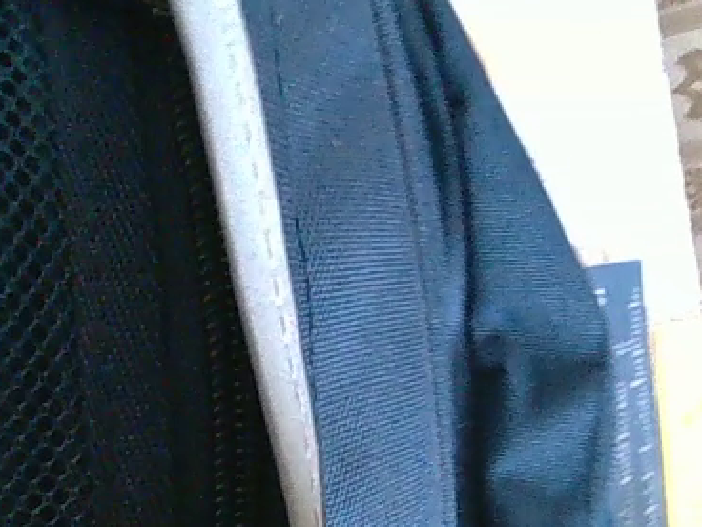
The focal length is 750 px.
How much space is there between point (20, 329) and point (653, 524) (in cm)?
35.2

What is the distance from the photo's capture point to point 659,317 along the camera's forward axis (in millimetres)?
429

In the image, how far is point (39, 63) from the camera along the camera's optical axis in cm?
9.3

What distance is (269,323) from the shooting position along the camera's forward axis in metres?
0.072

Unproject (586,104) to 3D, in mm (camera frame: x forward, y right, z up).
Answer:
(369, 112, 75)

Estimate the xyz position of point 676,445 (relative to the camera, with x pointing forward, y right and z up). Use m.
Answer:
(0.387, 0.168, -0.094)

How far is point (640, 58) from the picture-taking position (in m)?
0.431

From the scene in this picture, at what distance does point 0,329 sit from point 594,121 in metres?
0.339

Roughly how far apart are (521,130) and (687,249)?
0.223m

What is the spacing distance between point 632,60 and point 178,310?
15.15 inches

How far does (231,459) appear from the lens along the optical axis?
0.099m

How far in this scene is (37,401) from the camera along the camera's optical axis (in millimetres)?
86

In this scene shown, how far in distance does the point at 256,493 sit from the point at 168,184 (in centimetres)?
4.4

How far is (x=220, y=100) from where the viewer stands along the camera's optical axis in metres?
0.070

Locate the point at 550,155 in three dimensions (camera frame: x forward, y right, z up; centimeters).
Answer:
(33.2, 8.6, 4.6)

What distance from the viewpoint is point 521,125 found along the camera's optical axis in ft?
1.026

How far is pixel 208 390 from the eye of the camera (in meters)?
0.099
